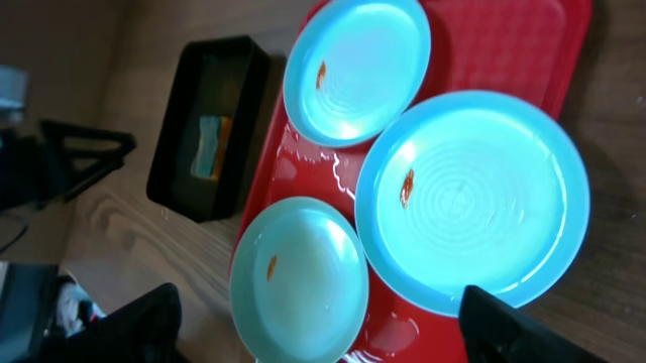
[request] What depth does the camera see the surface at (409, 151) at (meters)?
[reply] 0.319
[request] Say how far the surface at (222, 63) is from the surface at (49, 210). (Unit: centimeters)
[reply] 58.6
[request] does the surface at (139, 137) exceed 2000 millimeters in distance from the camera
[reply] nope
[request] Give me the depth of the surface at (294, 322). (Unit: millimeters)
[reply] 369
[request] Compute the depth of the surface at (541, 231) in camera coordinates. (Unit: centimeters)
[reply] 24.3
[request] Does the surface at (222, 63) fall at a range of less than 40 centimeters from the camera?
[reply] nope
